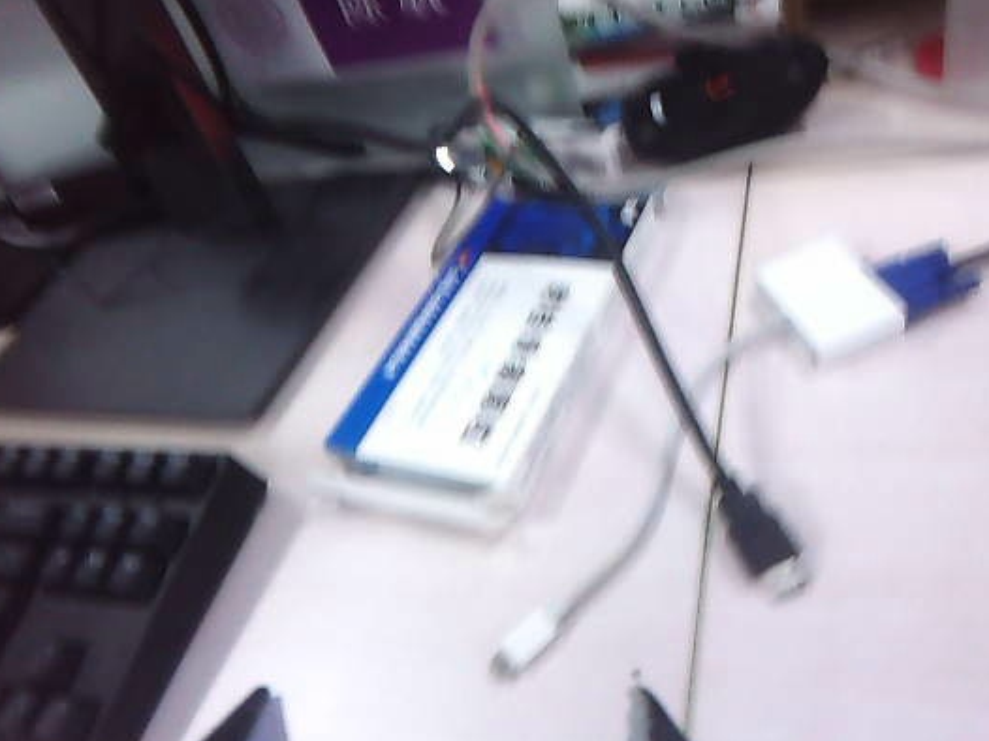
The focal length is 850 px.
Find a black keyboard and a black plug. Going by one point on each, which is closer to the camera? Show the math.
Black keyboard: at (72, 565), depth ≈ 36.6 cm
Black plug: at (766, 546), depth ≈ 30.2 cm
Compare the depths: 30.2 < 36.6
Closer to the camera: black plug
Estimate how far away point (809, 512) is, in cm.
32.0
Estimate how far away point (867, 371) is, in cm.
35.8
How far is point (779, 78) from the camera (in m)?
0.46
